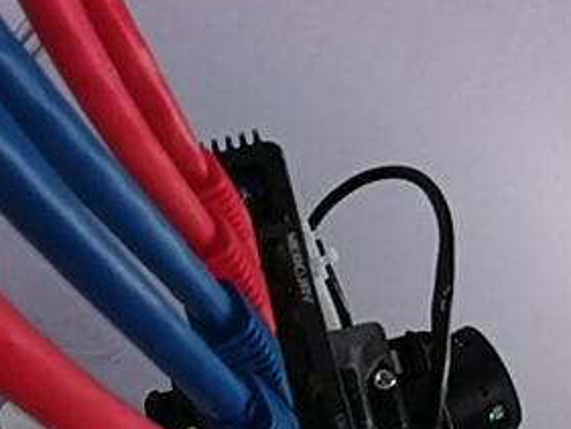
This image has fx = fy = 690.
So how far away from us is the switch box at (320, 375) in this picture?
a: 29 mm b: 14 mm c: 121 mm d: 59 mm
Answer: c
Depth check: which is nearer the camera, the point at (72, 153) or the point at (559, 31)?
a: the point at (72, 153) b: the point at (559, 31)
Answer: a
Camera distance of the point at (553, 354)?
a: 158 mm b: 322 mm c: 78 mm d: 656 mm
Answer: d
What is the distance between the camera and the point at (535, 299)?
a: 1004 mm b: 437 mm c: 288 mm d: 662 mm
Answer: d
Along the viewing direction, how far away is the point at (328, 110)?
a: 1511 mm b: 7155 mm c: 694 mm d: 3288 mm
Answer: c
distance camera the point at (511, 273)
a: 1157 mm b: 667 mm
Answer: b
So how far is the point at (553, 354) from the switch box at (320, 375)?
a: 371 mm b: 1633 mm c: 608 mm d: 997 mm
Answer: c
